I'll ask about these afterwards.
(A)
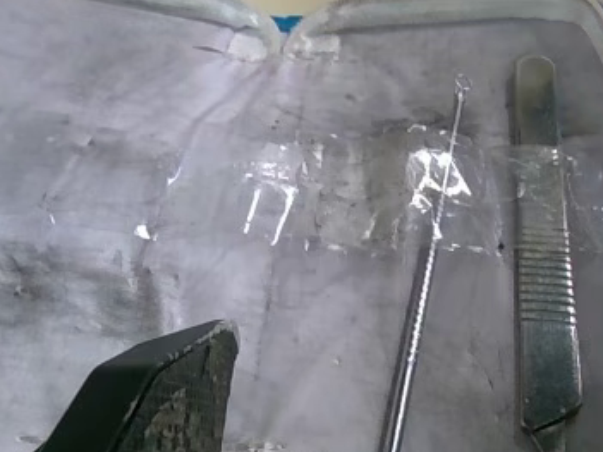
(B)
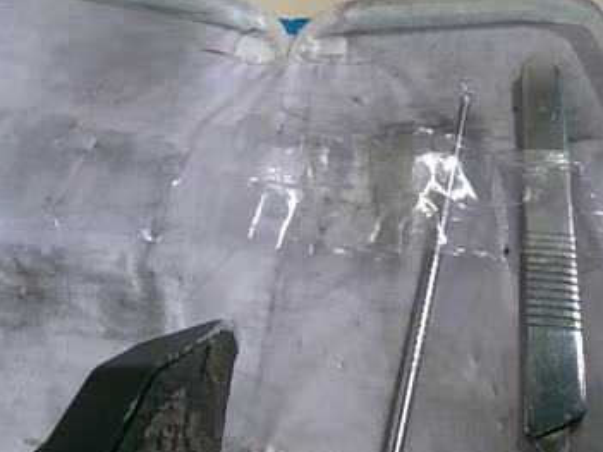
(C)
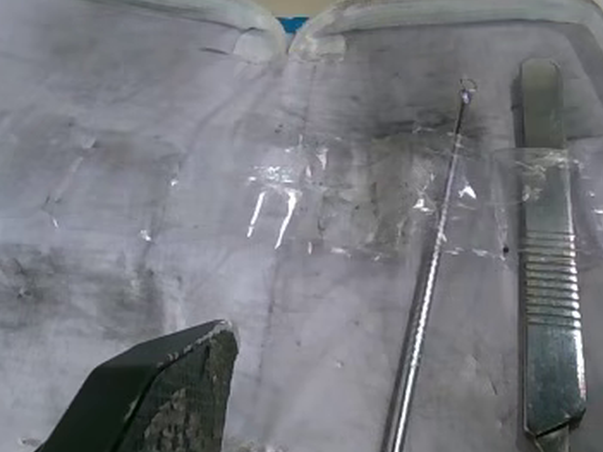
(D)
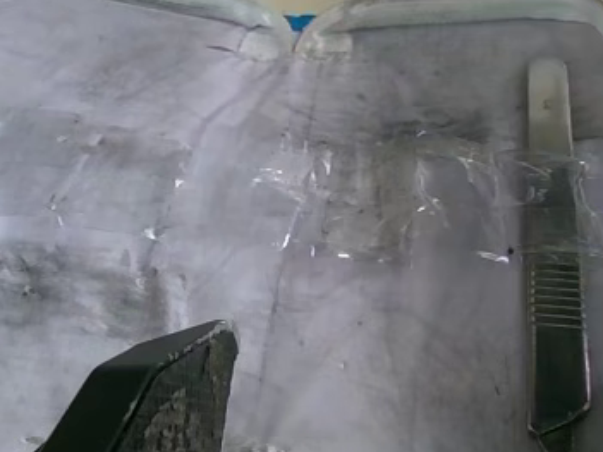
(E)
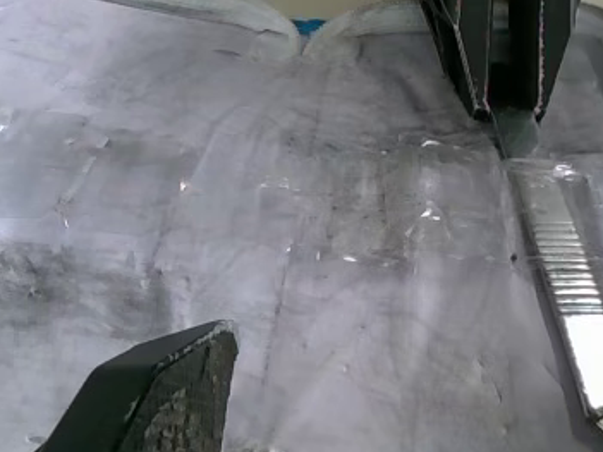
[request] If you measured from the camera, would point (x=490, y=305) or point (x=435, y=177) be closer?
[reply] point (x=490, y=305)
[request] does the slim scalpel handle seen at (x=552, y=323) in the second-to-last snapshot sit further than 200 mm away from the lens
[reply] no
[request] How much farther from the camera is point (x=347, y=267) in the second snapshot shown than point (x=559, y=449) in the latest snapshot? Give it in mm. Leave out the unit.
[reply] 25
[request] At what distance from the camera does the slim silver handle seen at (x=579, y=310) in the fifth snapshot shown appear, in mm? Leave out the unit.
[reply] 95
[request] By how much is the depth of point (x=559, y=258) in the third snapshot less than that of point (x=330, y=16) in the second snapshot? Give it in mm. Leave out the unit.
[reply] 62
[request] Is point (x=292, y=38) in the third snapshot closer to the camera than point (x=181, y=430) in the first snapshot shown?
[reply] no
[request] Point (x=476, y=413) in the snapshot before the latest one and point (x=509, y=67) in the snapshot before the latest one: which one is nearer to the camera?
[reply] point (x=476, y=413) in the snapshot before the latest one
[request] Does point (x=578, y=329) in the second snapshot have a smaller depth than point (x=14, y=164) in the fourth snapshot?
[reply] yes
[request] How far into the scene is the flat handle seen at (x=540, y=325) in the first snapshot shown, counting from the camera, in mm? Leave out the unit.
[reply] 93
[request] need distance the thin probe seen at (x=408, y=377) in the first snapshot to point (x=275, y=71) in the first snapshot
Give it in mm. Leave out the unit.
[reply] 80
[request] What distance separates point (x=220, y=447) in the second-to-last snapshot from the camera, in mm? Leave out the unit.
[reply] 90
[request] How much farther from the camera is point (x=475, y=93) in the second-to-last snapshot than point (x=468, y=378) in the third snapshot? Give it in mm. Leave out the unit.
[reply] 45
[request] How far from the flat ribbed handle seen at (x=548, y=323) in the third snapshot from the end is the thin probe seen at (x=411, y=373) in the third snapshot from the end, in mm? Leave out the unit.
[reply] 22
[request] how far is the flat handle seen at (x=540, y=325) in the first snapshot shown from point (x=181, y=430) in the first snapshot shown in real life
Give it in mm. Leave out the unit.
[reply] 51
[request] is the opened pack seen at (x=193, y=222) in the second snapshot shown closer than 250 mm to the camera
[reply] yes
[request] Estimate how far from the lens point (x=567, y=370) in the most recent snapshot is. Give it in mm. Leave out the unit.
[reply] 89
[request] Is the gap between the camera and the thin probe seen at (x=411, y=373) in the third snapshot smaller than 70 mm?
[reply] no
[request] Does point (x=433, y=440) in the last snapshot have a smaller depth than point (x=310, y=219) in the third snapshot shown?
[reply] yes
